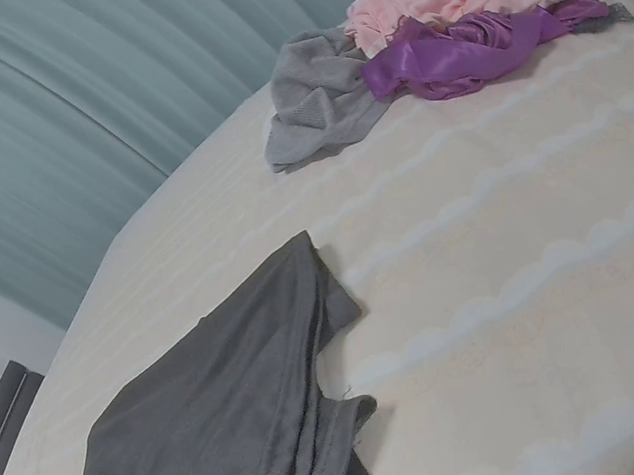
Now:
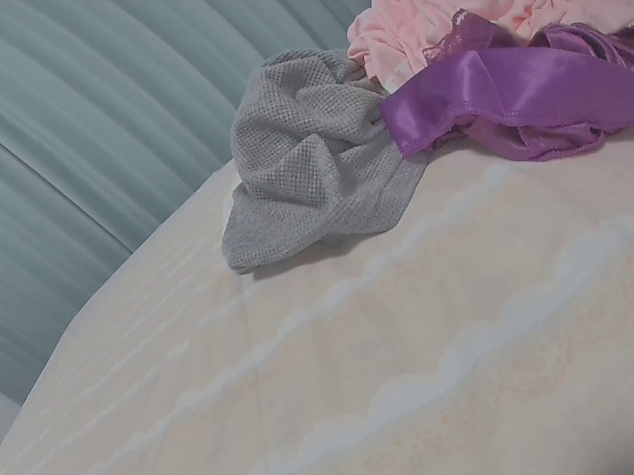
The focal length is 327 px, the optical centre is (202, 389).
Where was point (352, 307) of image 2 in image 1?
[336, 176]
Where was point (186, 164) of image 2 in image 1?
[219, 94]
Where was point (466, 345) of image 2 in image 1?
[379, 181]
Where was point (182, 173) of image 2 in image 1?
[214, 102]
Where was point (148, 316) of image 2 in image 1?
[207, 210]
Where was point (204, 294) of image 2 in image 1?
[252, 187]
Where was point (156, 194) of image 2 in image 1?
[190, 122]
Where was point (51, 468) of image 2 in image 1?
[138, 316]
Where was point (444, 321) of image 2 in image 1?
[373, 174]
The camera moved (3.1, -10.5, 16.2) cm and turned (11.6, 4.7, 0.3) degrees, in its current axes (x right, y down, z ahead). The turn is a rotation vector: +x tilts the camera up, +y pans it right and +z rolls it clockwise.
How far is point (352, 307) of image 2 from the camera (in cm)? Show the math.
Same point in image 1: (336, 176)
Lens distortion: too large to triangulate
Estimated depth ≈ 14.6 cm
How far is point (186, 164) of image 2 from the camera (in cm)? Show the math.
Same point in image 1: (219, 94)
Lens distortion: too large to triangulate
Estimated depth ≈ 118.7 cm
